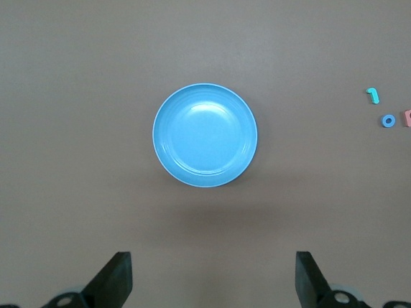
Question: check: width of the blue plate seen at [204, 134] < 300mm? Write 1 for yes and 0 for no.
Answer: 1

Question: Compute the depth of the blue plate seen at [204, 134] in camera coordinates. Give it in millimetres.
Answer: The depth is 543mm.

